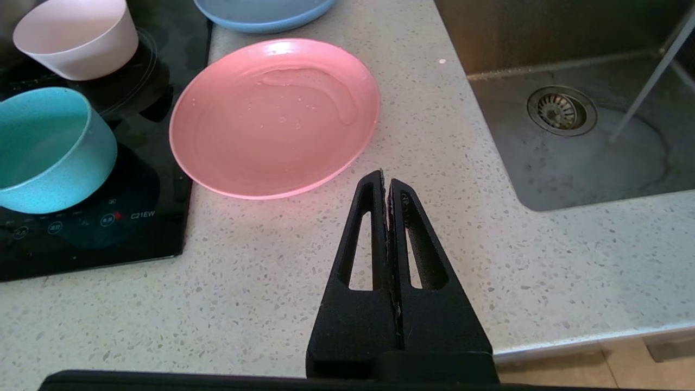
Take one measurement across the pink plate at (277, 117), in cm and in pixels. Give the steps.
True size ≈ 19.8 cm
Edges: (173, 153), (376, 85)
Size in pixels = √((376 - 173)² + (153 - 85)²) = 214 px
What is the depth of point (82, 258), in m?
0.301
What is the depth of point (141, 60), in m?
0.437
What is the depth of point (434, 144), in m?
0.327
